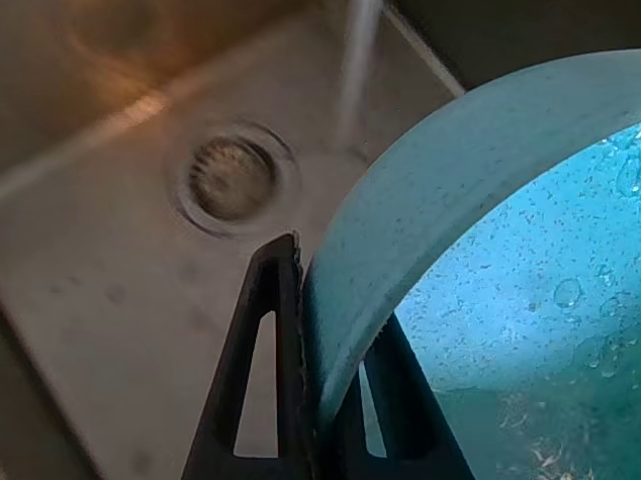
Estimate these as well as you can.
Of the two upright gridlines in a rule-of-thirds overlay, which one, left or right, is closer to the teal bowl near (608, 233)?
right
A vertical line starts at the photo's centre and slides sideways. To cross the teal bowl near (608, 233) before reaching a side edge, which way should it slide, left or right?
right
